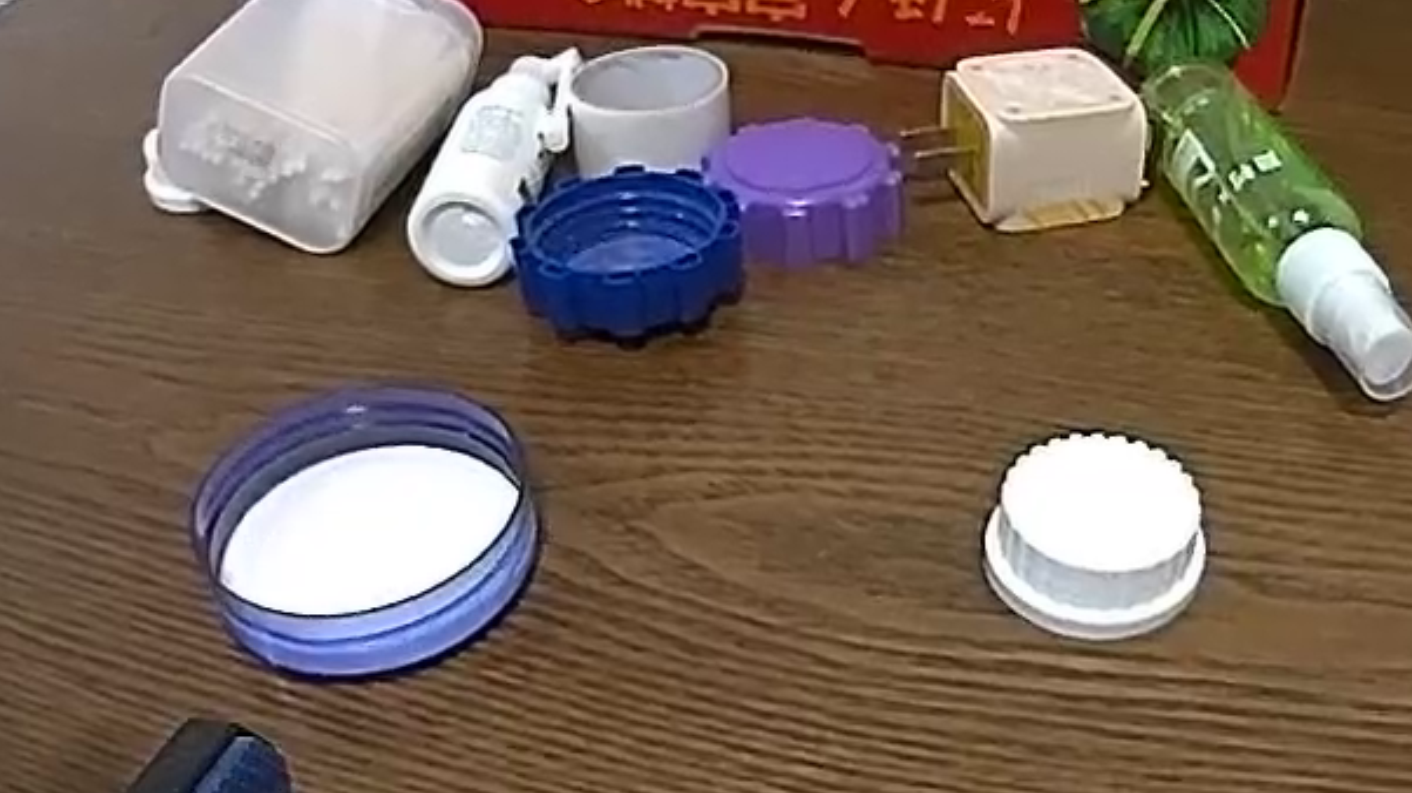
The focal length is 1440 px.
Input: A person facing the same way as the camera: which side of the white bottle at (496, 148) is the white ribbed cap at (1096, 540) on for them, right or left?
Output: Right.
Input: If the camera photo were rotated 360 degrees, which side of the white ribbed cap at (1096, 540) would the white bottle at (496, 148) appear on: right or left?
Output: Left.
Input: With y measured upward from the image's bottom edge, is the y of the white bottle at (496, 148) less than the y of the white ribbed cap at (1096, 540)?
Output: No.
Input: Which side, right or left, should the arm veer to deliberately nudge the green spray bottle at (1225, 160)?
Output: Right.
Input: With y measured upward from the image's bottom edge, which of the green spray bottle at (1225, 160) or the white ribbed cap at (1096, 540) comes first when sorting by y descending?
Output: The green spray bottle.
